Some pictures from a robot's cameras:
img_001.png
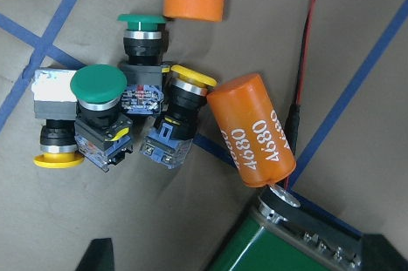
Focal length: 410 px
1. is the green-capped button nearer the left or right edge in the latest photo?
left
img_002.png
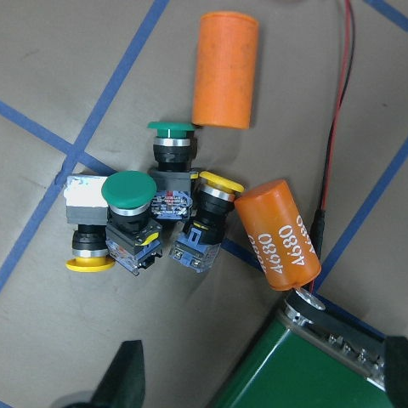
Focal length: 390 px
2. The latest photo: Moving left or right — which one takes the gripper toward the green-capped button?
left
